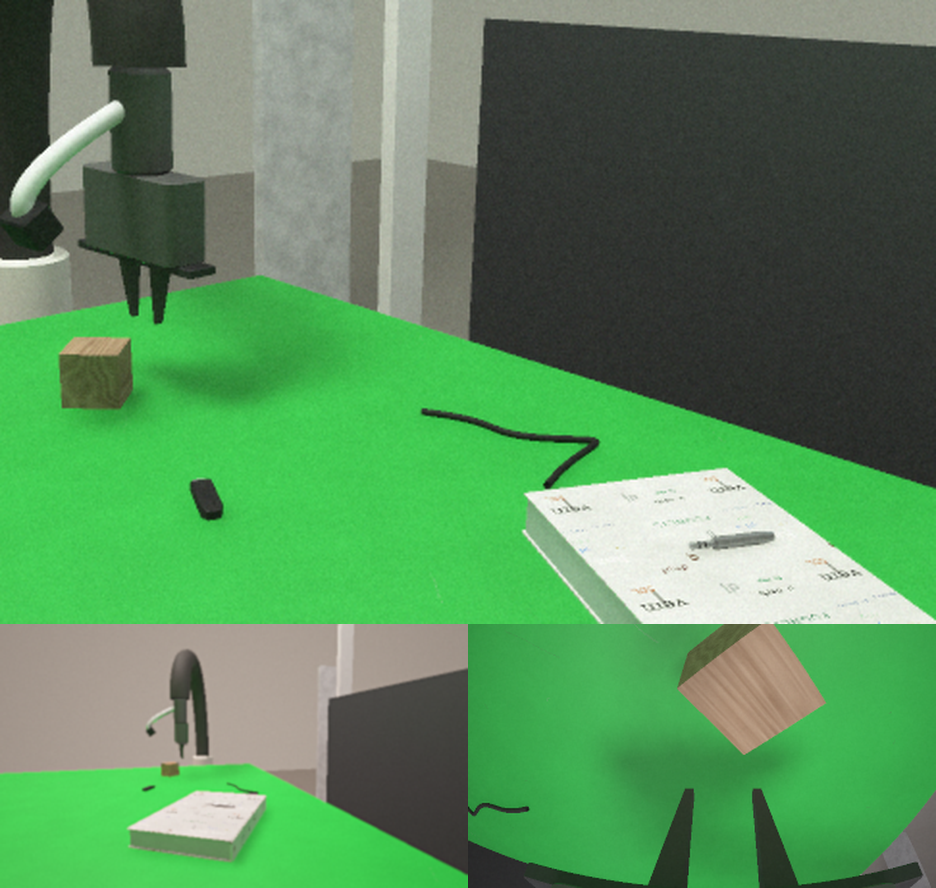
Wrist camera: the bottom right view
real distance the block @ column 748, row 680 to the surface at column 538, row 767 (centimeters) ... 17.3
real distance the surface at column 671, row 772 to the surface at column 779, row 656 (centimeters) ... 11.1
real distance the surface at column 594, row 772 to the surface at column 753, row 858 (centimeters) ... 16.7
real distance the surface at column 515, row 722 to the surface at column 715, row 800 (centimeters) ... 15.3
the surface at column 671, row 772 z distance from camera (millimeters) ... 173
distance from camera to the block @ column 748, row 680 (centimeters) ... 8.8
